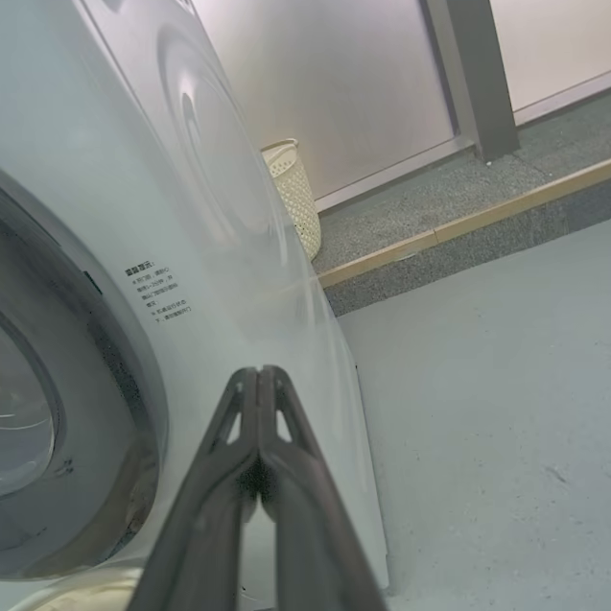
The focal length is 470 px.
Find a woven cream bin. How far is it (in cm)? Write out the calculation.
Pixel: (282, 158)
Opposite edges: (278, 143), (315, 254)
Size in pixels = √((315 - 278)² + (254 - 143)²) = 117 px
Physical size ≈ 24.3 cm
Depth = focal length · physical size / size in pixels = 470 · 24.3 / 117 = 97.6 cm
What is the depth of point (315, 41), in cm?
109.0
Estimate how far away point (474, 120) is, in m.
1.01
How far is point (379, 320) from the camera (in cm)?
95.9
